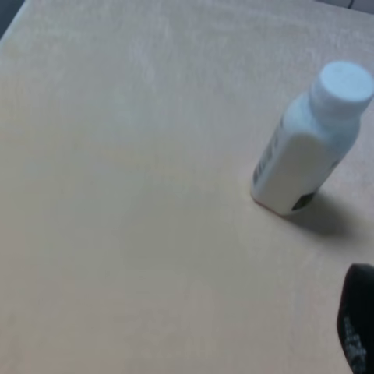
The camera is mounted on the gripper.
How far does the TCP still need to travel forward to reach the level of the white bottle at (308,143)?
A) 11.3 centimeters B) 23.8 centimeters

B

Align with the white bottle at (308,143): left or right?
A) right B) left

A

